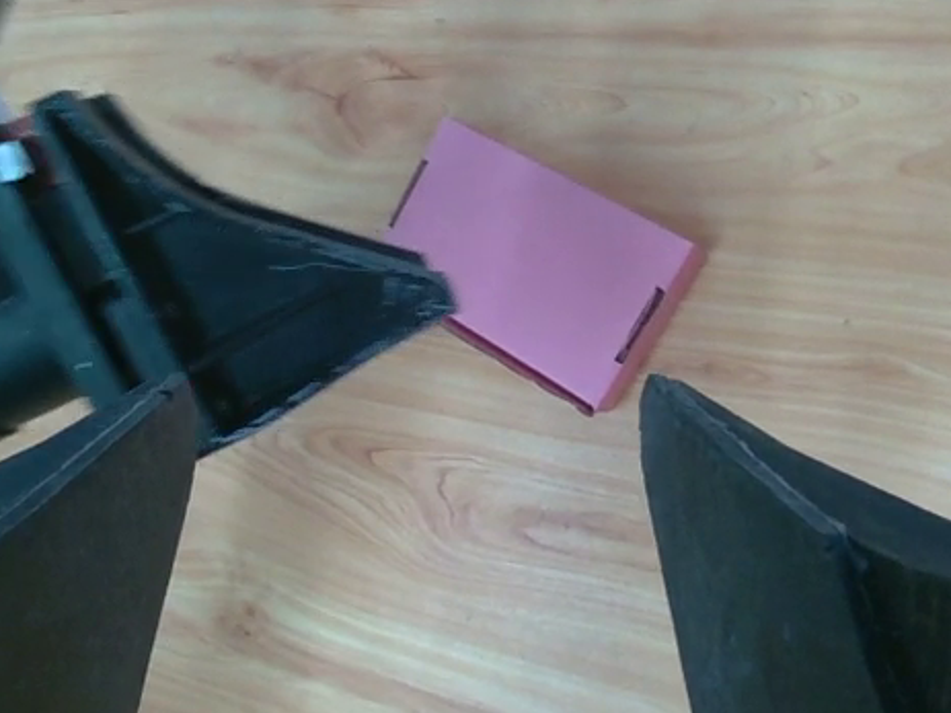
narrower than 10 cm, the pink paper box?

yes

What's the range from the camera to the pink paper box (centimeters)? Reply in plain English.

It's about 37.3 cm away.

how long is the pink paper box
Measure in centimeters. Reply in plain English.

Best guess, 13.0 cm.

